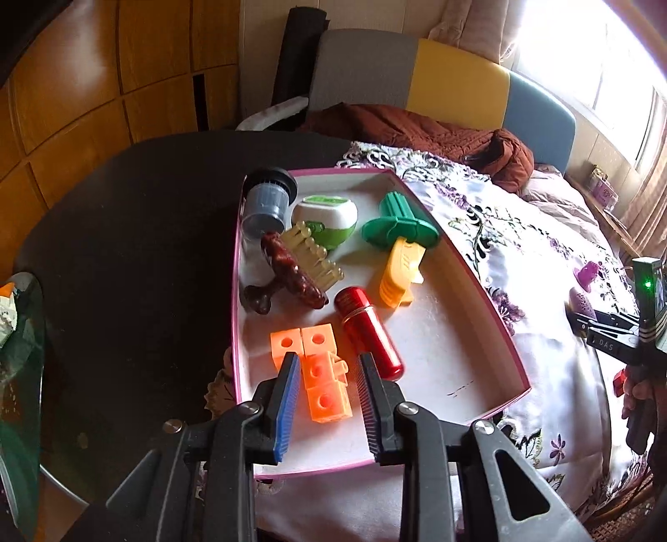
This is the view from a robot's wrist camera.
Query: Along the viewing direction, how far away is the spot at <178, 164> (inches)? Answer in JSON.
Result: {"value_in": 14.6}
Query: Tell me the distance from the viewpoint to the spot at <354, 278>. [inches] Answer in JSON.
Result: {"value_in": 8.6}
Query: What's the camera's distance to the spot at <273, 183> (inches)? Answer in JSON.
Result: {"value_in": 9.0}
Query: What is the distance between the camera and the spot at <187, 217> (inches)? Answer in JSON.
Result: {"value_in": 10.6}
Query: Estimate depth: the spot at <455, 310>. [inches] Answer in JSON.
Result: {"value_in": 8.0}
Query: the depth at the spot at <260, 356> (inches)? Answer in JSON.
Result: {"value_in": 6.6}
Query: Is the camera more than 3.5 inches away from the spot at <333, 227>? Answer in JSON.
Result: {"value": true}
